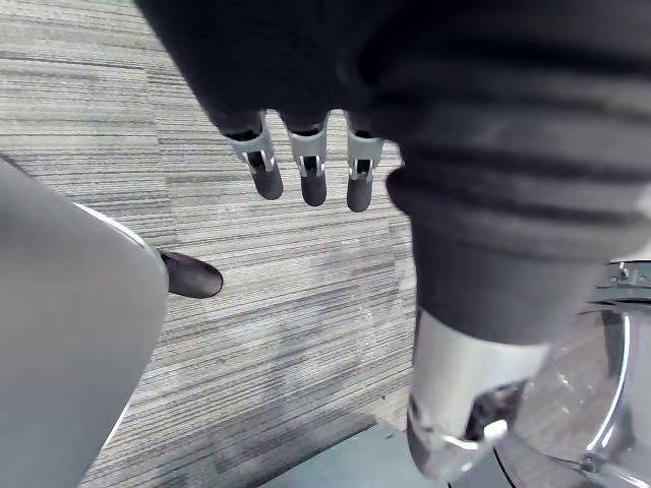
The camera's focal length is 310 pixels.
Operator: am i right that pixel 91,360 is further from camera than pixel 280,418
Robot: no
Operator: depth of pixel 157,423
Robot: 47.6 cm
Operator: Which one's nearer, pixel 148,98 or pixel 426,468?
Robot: pixel 426,468
